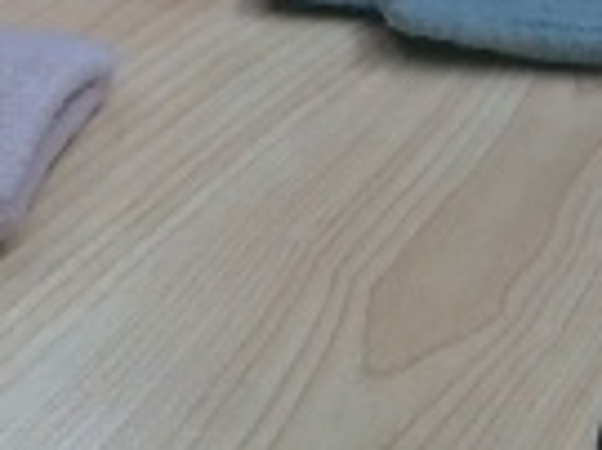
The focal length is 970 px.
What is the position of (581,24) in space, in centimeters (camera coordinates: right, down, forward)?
(7.1, -5.3, 28.2)

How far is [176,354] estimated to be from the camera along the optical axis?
178 mm

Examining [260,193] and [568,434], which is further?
[260,193]

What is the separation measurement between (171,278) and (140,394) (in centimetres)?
3.2

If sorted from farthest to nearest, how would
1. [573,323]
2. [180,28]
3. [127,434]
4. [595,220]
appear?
[180,28]
[595,220]
[573,323]
[127,434]

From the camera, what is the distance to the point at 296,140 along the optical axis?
9.51 inches

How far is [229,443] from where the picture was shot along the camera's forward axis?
164 mm

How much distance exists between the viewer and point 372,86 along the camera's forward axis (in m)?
0.27

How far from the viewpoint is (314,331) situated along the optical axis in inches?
7.44

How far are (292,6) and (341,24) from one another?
1.7 centimetres

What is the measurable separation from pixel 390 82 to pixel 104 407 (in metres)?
0.14

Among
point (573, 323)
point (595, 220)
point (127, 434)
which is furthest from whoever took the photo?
point (595, 220)

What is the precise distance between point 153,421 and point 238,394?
0.02m

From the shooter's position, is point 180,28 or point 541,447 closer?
point 541,447

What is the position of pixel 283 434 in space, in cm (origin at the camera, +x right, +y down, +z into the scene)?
(-0.4, 3.5, 16.8)

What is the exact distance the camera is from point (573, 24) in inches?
11.06

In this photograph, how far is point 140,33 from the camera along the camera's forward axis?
27.7 centimetres

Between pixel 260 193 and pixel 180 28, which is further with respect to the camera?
pixel 180 28

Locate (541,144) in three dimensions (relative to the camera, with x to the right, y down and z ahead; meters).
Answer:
(0.055, -0.019, 0.255)

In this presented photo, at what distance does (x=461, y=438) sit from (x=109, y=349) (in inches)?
2.45

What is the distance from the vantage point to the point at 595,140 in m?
0.26

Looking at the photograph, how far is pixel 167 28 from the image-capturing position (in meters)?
0.28

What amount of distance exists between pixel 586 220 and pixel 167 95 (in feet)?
0.33
